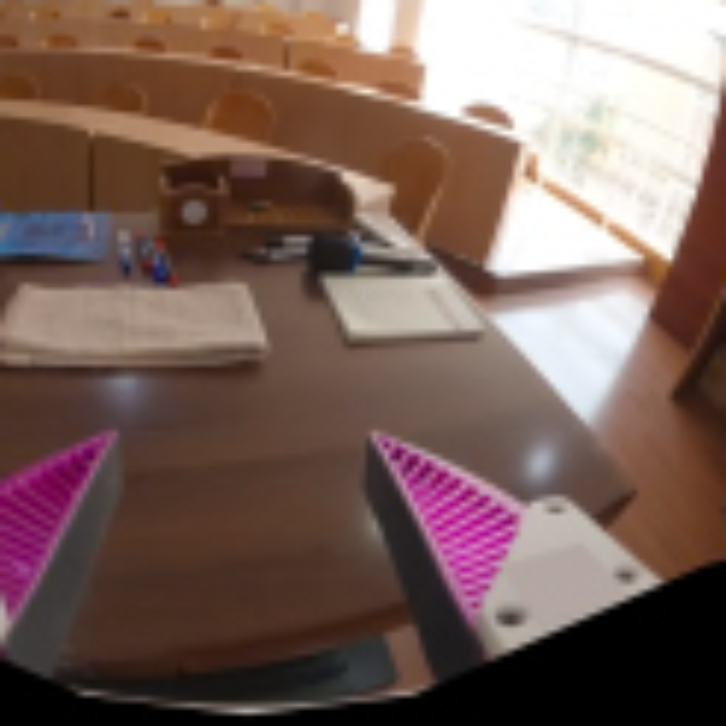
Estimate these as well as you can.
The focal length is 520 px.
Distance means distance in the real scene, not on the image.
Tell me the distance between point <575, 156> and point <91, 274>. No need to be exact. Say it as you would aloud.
Four hundred ninety-six centimetres.
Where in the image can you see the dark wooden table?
<239, 475>
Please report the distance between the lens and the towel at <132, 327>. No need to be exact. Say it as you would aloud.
Sixty-eight centimetres.
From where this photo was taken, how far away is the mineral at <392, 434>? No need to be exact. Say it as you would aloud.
Not in the image.
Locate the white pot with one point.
No white pot visible.
